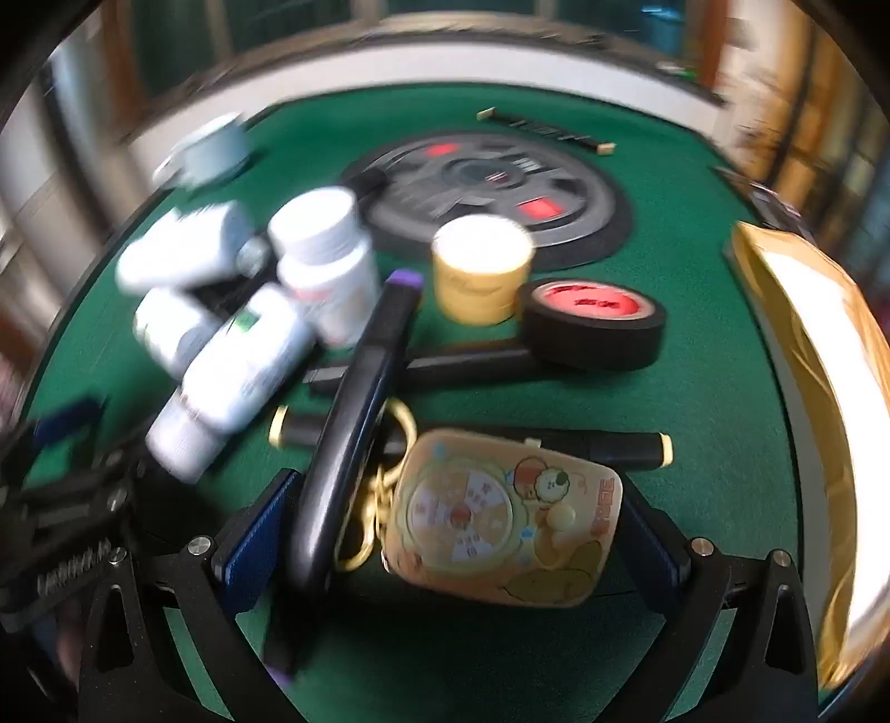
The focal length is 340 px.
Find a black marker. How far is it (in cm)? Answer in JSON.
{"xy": [335, 470], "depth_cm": 9.8}
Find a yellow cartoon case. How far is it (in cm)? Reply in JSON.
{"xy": [489, 518], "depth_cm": 8.7}
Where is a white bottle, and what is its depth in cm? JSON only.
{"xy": [329, 270], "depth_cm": 12.4}
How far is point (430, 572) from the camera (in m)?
0.085
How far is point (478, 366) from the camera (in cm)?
13.6
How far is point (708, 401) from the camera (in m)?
0.135
